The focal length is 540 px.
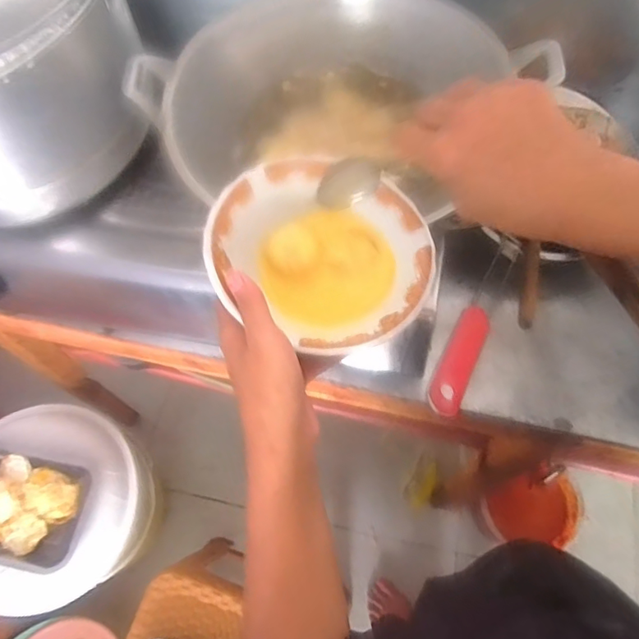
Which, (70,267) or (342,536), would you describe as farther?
(342,536)

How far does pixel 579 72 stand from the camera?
0.70m

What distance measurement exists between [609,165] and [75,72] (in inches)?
20.69

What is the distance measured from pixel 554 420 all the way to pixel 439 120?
0.47m

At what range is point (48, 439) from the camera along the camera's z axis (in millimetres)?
974

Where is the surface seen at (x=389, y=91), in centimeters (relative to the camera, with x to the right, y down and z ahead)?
(8.4, -27.3, 64.5)

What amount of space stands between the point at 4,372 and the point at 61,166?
2.795ft

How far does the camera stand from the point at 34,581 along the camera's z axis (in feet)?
2.93

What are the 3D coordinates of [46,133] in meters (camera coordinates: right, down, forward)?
(-0.298, -0.203, 0.589)

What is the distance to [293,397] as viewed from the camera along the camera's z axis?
34.0 centimetres

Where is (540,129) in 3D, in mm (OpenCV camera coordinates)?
(122, -105, 298)

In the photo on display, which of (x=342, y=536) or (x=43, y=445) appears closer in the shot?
(x=43, y=445)

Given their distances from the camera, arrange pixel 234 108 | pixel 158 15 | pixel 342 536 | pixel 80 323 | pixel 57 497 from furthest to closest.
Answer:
pixel 342 536 > pixel 57 497 > pixel 80 323 > pixel 158 15 > pixel 234 108

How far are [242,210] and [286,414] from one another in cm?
17.0

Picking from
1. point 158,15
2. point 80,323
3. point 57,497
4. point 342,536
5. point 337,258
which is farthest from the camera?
point 342,536

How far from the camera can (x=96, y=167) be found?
0.64m

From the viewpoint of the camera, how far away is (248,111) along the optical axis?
63.4 cm

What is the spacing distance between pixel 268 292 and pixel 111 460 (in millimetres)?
728

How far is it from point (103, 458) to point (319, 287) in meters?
0.73

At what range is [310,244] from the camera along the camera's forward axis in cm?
43.3

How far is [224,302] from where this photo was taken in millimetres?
371

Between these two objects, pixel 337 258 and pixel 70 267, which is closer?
pixel 337 258

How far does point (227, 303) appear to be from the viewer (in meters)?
0.37
